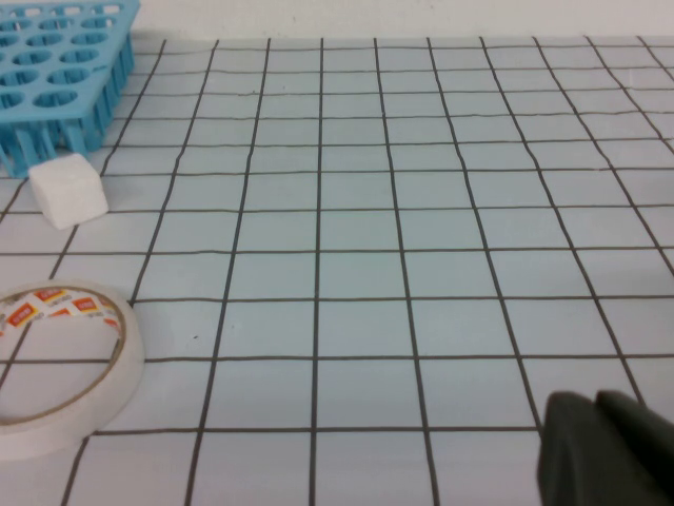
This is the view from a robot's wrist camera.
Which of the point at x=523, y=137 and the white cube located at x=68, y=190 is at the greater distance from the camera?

Looks like the point at x=523, y=137.

